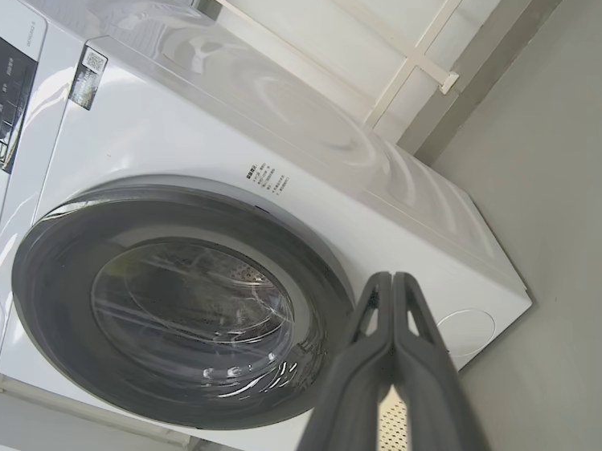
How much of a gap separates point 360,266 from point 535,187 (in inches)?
16.91

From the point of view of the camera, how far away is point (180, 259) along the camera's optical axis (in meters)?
0.58

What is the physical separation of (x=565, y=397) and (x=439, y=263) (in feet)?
0.79

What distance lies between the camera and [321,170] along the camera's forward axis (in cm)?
49.1

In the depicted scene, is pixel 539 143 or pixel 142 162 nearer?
pixel 142 162

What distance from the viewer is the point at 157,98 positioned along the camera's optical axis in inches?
17.57

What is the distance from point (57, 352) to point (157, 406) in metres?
0.17

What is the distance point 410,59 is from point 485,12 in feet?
1.03

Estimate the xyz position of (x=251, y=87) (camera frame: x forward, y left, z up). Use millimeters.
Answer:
(575, 68, 194)

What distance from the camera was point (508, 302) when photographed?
0.55 metres

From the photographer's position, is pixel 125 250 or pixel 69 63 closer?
pixel 69 63

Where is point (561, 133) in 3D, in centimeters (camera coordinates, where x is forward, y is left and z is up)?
(70.0, -51.4, 18.4)

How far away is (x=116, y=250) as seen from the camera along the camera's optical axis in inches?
21.46

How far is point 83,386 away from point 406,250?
0.52 m

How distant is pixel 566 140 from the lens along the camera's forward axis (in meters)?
0.68

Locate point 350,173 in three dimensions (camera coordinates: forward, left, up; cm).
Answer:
(52.9, -6.7, 6.9)

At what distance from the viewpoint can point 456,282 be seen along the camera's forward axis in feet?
1.75

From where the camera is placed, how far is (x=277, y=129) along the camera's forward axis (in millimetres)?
516

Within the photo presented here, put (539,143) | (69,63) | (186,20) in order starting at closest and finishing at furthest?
(69,63) → (186,20) → (539,143)

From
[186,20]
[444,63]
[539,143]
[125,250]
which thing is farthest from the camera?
[444,63]

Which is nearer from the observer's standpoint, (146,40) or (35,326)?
(146,40)

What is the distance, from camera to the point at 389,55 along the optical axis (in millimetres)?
1104

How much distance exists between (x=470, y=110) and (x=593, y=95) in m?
0.47
